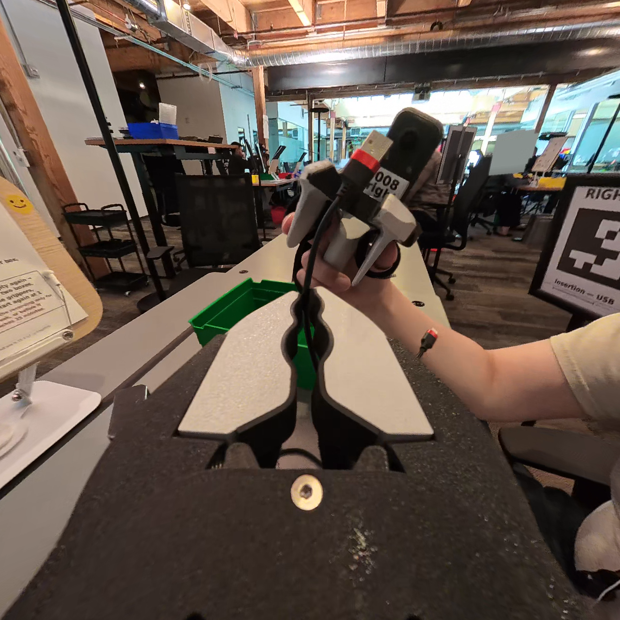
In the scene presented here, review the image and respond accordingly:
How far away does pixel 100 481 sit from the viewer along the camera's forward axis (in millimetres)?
54

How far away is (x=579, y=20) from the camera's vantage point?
143.04 inches

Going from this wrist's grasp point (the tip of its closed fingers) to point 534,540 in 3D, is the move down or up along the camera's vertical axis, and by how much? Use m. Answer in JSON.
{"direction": "down", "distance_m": 0.050}

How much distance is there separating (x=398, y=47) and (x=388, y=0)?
60.0cm

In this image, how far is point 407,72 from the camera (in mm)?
4821

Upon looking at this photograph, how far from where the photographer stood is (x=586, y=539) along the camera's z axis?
0.33 m

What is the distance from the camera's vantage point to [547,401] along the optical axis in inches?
12.65

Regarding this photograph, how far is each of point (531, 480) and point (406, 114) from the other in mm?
609

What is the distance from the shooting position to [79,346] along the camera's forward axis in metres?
1.71

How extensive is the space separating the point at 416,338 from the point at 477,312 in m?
2.11

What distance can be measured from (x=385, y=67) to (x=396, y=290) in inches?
257.35

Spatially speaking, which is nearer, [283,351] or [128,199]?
[283,351]

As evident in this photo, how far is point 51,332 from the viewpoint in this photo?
1.116 ft

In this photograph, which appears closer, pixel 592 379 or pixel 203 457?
pixel 203 457

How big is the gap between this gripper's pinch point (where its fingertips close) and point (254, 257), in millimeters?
1066

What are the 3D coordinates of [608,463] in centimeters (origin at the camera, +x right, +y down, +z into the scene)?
(51.3, 26.4, 44.7)

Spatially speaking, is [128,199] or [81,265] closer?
[128,199]

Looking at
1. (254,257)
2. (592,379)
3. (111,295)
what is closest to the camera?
(592,379)

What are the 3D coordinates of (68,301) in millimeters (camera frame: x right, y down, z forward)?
(-339, -12, 365)

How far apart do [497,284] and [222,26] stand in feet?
21.76

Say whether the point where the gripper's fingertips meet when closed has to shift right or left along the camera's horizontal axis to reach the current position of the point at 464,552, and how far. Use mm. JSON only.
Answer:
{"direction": "right", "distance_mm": 26}

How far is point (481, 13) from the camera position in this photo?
153.89 inches

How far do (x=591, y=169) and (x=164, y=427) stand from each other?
7237 mm

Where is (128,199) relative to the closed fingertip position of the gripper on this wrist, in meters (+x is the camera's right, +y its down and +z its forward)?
(-1.199, -0.726, 1.577)

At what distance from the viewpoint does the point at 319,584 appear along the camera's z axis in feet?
0.13

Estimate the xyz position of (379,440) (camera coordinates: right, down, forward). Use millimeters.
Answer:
(17, 31, 63)

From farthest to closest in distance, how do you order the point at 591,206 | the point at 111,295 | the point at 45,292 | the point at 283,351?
the point at 111,295
the point at 591,206
the point at 45,292
the point at 283,351
